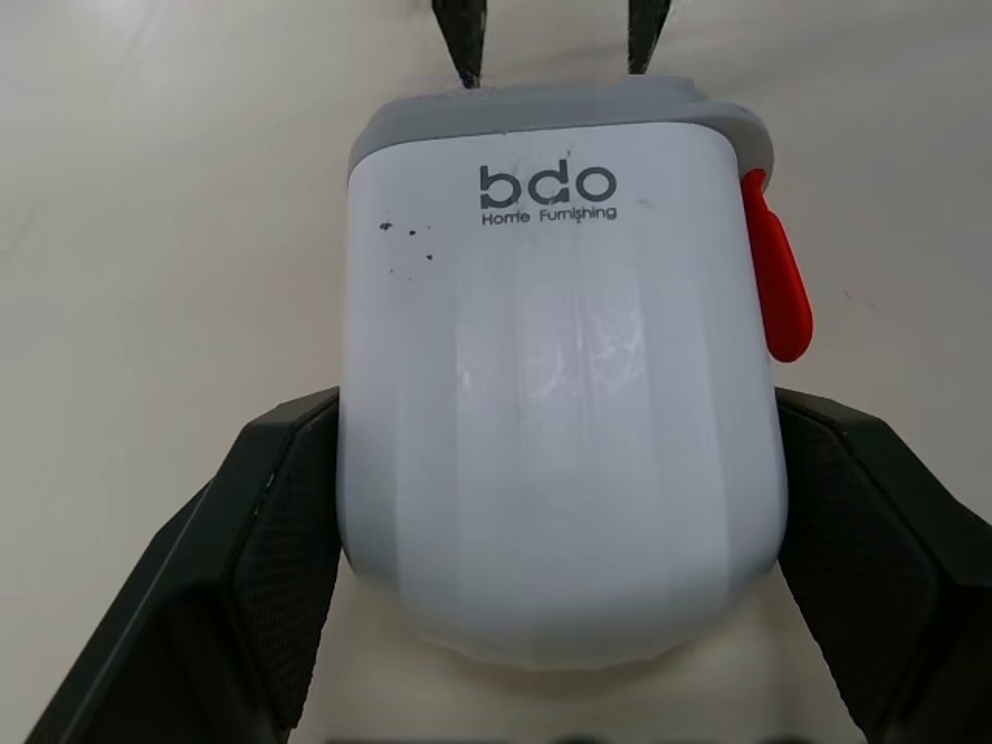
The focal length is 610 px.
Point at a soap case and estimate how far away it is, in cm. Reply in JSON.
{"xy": [558, 389], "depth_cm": 7.6}
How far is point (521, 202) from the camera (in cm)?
8.6
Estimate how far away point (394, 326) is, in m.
0.081
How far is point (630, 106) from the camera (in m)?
0.091
